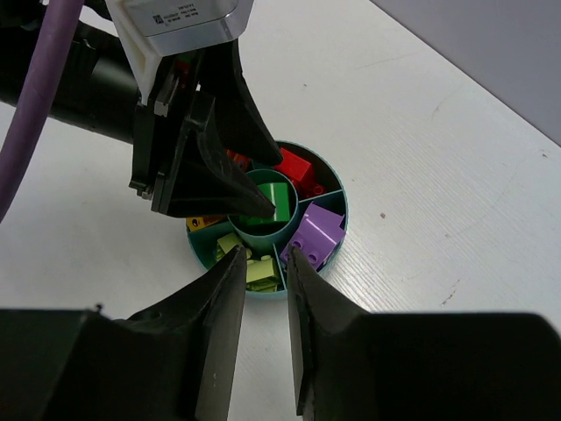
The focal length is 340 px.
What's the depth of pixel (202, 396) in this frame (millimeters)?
I'd estimate 75 mm.

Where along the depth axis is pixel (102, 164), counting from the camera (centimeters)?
46.0 cm.

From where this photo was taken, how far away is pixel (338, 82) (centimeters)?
That's 46.3 cm.

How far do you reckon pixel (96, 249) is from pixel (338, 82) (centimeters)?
Estimated: 38.0 cm.

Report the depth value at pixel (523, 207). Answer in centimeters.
About 38.6 cm from the camera.

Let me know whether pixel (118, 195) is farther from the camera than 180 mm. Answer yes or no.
Yes.

